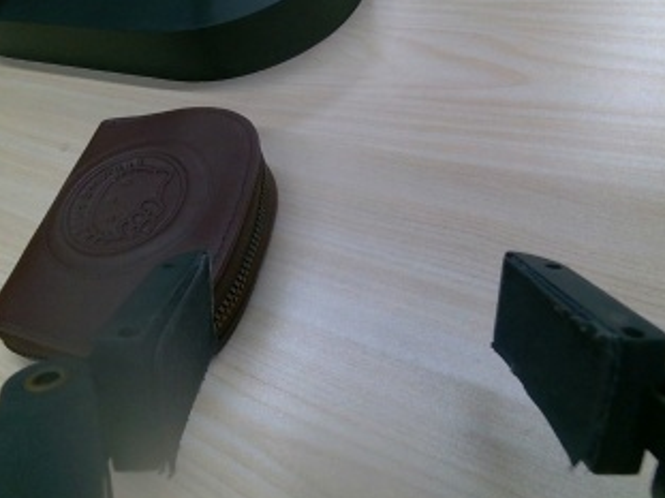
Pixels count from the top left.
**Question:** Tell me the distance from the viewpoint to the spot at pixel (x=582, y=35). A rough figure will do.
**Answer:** About 21 cm.

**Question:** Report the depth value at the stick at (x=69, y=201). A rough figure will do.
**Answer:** I don't see a stick.

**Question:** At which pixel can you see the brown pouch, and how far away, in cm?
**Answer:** (x=142, y=225), 16 cm

